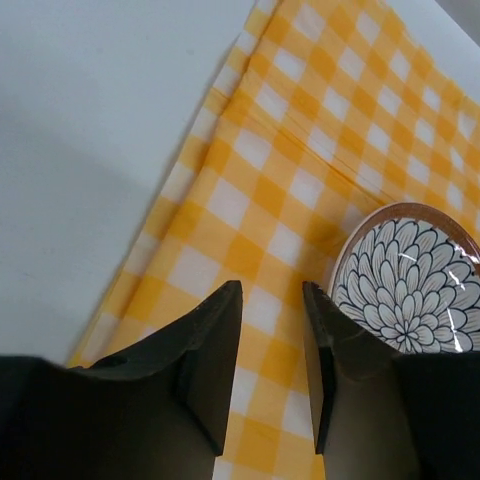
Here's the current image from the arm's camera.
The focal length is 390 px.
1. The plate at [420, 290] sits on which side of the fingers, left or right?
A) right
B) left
A)
